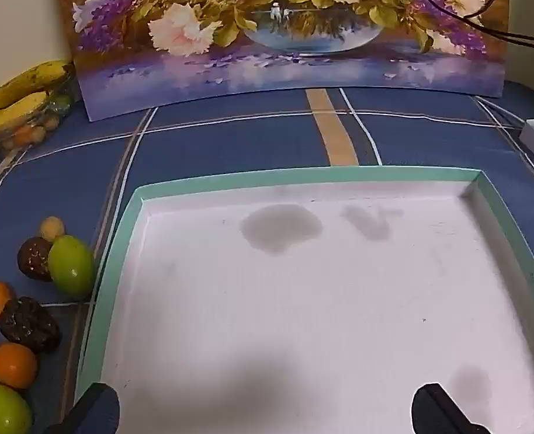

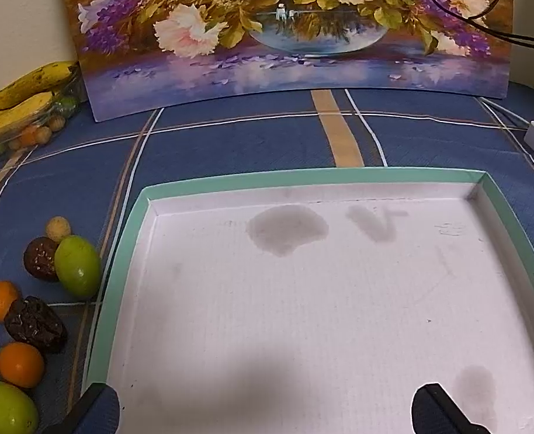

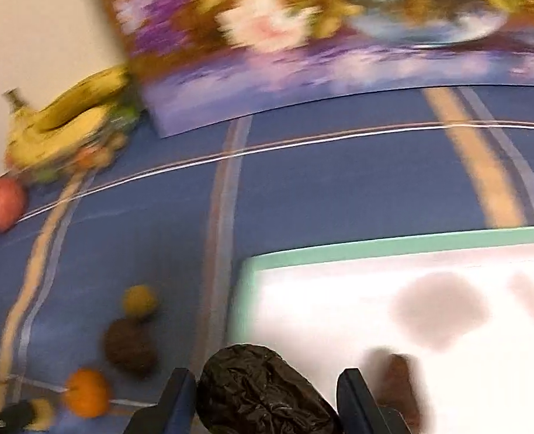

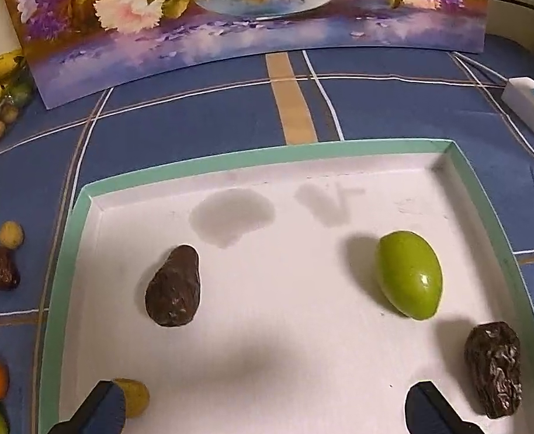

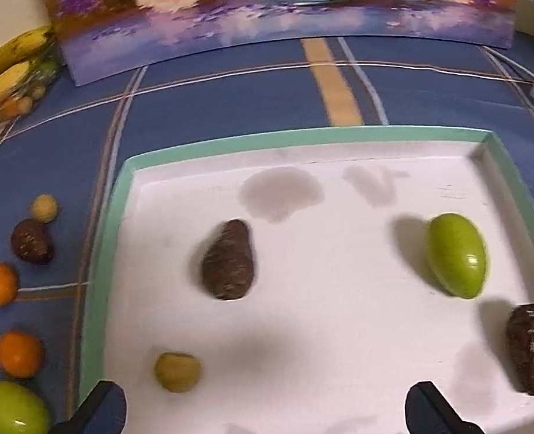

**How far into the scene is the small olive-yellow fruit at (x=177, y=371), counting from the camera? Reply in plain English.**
I'd estimate 17.1 centimetres.

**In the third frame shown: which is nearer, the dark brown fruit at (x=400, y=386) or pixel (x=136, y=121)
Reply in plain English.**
The dark brown fruit at (x=400, y=386), I think.

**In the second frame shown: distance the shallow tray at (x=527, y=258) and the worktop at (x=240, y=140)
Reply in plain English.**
approx 27.8 centimetres

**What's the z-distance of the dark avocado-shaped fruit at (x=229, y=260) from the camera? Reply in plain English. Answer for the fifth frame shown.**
Approximately 19.4 centimetres.

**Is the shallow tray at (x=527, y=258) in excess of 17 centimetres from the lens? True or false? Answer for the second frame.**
true

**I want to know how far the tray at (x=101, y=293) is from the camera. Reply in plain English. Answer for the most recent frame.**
Estimated at 20.2 centimetres.

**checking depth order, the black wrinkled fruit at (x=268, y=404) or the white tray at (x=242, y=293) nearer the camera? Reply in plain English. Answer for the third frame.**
The closer one is the black wrinkled fruit.

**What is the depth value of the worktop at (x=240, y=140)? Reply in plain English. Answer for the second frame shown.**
It's about 35.7 centimetres away.

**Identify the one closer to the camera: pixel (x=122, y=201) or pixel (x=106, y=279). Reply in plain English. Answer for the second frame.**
Pixel (x=106, y=279) is nearer the lens.

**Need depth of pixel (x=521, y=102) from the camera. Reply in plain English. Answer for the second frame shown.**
Approximately 43.1 centimetres.

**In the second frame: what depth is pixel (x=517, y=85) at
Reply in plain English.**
Around 48.5 centimetres.

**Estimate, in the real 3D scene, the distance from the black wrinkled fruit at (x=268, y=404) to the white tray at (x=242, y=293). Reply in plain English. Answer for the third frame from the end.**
It comes to 10.2 centimetres.

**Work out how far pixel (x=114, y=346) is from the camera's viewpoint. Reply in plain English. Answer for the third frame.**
Looks like 20.9 centimetres.

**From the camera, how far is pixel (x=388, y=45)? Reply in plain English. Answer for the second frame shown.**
That's 40.2 centimetres.

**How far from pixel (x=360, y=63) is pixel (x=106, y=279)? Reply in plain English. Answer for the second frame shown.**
About 37.9 centimetres.

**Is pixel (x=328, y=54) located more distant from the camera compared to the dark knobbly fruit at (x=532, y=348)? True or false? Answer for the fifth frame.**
true

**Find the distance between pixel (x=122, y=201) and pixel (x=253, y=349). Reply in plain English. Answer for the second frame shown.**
That's roughly 19.3 centimetres.

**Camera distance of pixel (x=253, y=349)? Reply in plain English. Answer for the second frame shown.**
20.3 centimetres.

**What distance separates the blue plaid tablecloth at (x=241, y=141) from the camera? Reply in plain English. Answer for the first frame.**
Approximately 35.2 centimetres.

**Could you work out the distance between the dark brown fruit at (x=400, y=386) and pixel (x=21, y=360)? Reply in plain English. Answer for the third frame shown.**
It's about 31.6 centimetres.

